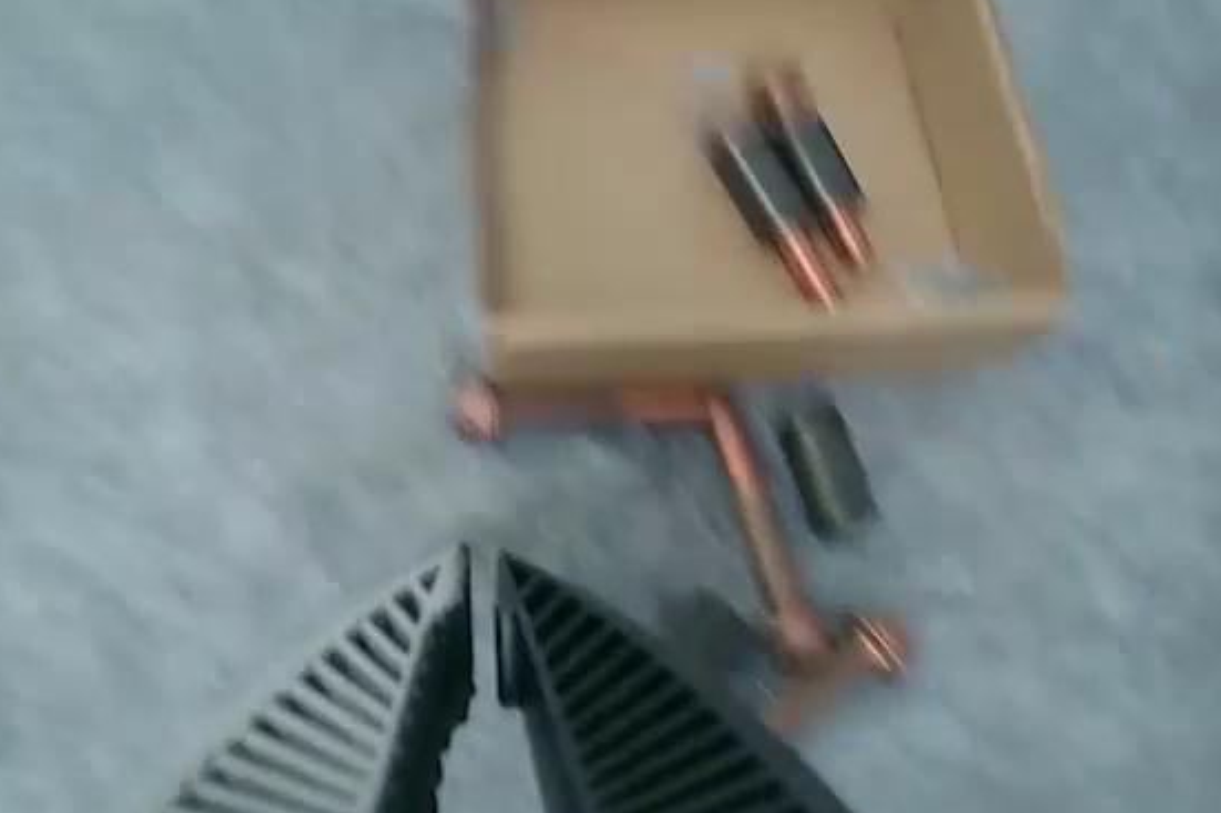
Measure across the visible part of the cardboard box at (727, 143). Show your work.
Actual size ≈ 16.1 cm
Edges: (480, 147), (1031, 139)
Apparent size = √((1031 − 480)² + (147 − 139)²) = 551 px
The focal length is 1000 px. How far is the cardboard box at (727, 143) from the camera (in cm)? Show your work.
Depth = focal length × actual size ÷ apparent size = 1000 × 16.1 ÷ 551 = 29.2 cm
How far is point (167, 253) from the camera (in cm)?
29.1
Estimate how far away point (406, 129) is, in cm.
31.6
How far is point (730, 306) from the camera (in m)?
0.29
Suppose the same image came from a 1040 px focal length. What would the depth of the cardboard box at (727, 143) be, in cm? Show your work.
Depth = focal length × actual size ÷ apparent size = 1040 × 16.1 ÷ 551 = 30.4 cm
